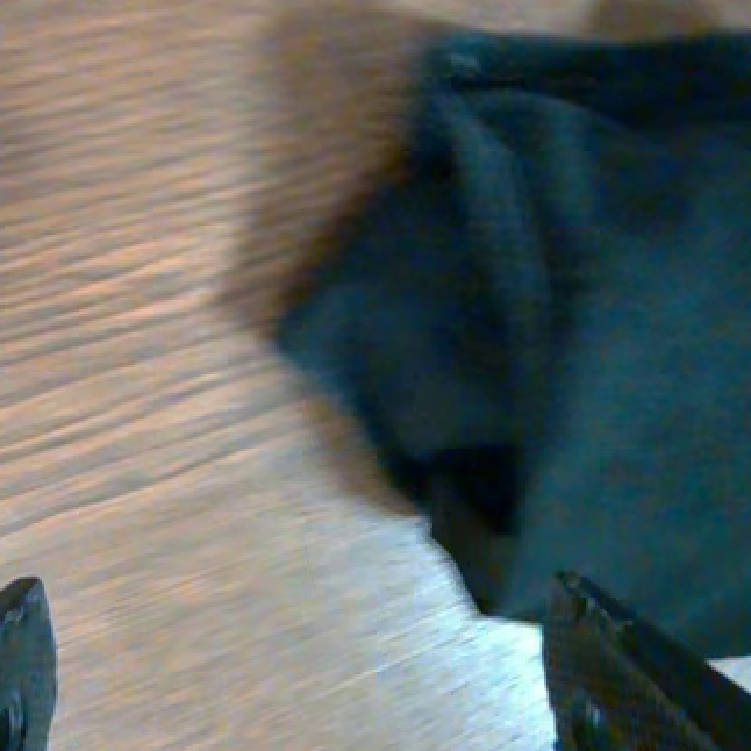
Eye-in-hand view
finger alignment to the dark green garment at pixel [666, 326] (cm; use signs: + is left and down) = -6.6, -1.7
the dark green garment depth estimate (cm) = 13.4
